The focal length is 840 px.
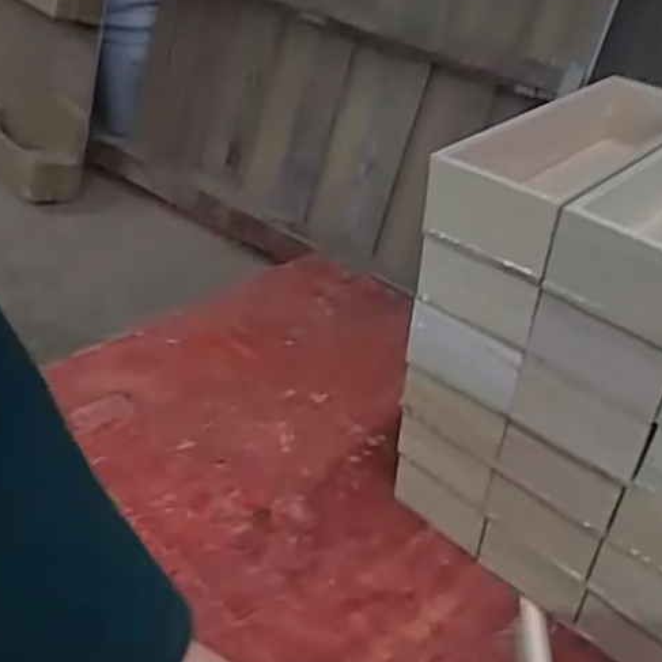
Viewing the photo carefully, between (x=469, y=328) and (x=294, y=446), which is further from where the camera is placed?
(x=294, y=446)

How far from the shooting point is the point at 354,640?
27.38 inches

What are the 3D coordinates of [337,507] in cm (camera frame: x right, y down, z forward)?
(0.7, 17.2, 82.4)

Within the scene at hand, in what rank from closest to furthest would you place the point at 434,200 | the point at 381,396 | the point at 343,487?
the point at 434,200 < the point at 343,487 < the point at 381,396

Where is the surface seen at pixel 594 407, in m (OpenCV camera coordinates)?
(0.185, 0.054, 0.587)

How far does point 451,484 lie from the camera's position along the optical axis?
2.482ft

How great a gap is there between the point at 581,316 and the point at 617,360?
38 millimetres

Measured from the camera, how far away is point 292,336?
106.1cm

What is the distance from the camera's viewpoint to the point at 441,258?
2.065ft

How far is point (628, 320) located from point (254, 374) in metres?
0.535

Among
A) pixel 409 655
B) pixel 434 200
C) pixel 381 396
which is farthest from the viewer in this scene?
pixel 381 396

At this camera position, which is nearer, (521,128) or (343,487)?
(521,128)

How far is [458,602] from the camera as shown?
73.2 cm

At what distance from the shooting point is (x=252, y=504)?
819mm

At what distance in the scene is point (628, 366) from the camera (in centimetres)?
55.2

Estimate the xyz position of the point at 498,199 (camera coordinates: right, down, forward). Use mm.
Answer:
(113, -89, 564)

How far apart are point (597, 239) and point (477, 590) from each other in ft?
1.171

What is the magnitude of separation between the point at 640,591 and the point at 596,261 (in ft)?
0.895

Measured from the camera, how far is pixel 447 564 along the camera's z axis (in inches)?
30.06

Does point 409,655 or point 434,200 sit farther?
point 409,655

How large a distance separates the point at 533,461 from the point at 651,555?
4.28 inches

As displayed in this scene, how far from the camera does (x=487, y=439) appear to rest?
68.7 centimetres

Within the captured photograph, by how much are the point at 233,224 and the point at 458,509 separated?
140.3 centimetres
